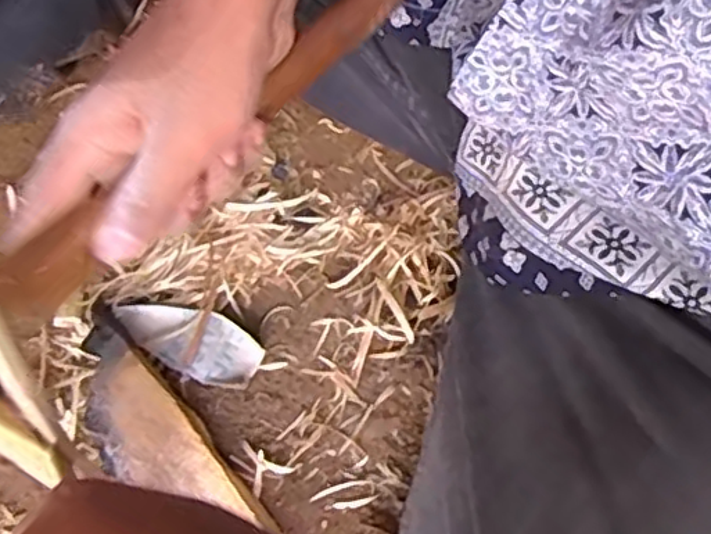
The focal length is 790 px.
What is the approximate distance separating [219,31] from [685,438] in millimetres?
243

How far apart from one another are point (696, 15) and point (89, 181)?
0.245 metres

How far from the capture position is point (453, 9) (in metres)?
0.400

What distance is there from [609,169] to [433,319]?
0.799ft

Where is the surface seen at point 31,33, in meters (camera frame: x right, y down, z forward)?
(-0.200, -0.144, 0.495)

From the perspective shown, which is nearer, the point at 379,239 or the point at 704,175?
the point at 704,175

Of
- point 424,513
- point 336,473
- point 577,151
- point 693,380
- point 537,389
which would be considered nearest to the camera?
point 577,151

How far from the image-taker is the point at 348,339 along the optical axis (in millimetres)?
507

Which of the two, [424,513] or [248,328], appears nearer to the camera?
[424,513]

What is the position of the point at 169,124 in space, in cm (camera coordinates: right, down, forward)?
(-7.4, -5.7, 31.7)

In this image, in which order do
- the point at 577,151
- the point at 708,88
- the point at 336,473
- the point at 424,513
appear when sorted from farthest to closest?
the point at 336,473
the point at 424,513
the point at 577,151
the point at 708,88

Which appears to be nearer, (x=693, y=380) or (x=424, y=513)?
(x=693, y=380)

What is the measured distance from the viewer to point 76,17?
0.510 m

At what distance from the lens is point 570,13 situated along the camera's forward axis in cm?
25.3

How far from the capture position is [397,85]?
454 mm

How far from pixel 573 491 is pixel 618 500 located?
0.019 metres

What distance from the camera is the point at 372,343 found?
1.649 ft

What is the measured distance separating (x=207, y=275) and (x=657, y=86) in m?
0.357

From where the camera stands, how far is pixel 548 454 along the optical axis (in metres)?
0.329

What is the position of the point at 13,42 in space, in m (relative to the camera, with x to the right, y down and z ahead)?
(-0.209, -0.137, 0.491)

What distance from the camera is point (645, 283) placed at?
314 millimetres

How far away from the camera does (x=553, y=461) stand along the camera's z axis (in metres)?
0.326

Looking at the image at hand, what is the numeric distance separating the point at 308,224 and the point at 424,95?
13.9cm
